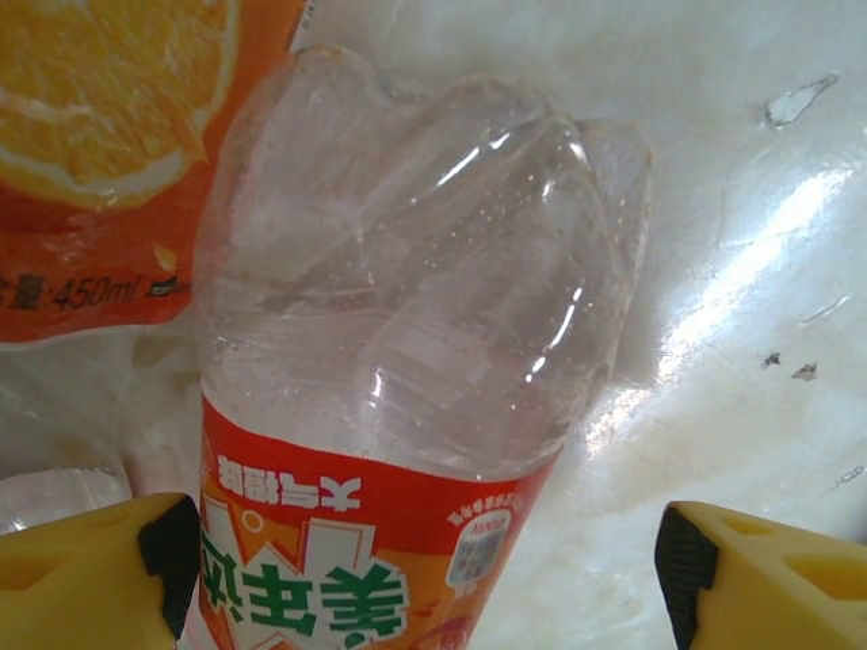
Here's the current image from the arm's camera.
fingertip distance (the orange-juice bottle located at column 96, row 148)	7.5 centimetres
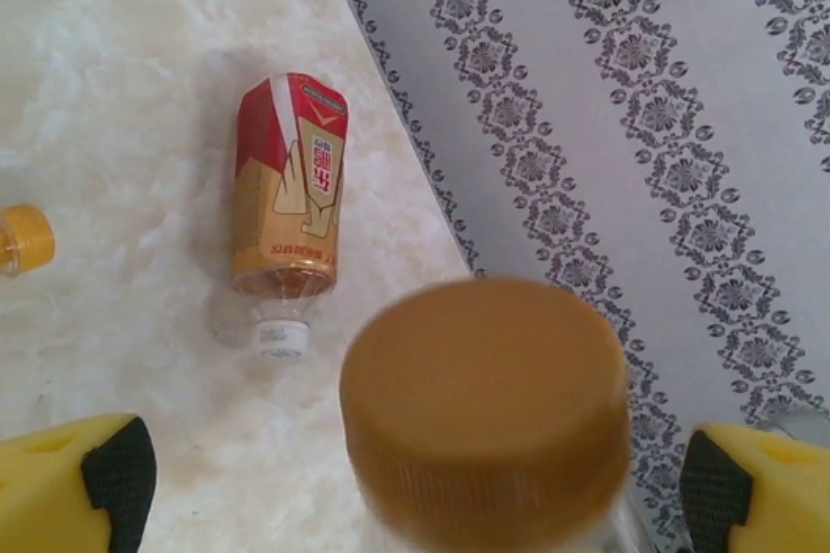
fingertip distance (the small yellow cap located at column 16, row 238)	24.2 centimetres
